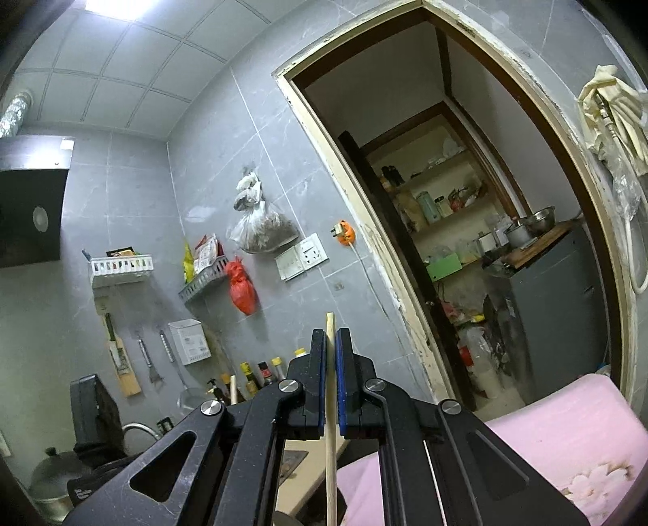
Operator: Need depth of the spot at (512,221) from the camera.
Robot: Looks like 1378 millimetres.
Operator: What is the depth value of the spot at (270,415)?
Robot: Approximately 63 millimetres.
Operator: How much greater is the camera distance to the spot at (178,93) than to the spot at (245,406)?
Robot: Looks like 789 millimetres.
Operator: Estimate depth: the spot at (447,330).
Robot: About 1334 millimetres from the camera.
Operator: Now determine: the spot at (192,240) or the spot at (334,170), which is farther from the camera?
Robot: The spot at (192,240), I'd say.
